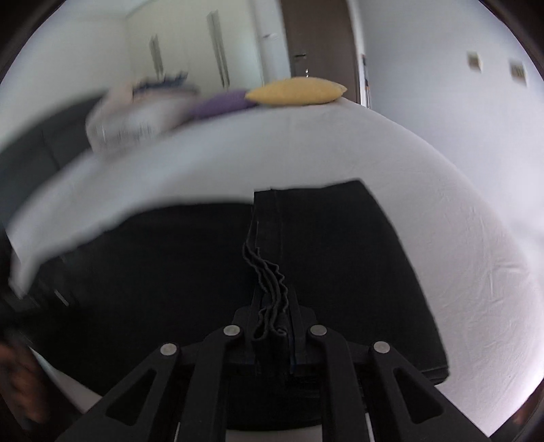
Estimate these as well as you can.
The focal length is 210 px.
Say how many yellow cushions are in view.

One yellow cushion

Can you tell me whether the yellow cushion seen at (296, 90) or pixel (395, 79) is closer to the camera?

the yellow cushion seen at (296, 90)

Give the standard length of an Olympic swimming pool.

50 metres

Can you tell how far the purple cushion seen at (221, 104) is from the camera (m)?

0.92 m

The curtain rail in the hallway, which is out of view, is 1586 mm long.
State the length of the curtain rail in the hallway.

The curtain rail in the hallway is 1586 mm long.

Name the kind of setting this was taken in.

Indoors, in a room

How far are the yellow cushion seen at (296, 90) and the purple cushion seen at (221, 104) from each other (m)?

0.41 m

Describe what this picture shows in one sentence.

A black gripper with riveted, dark fingers reaches over a pale surface with dark fabric on it, and some cushions lie further back.

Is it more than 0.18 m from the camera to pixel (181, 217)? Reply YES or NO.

YES

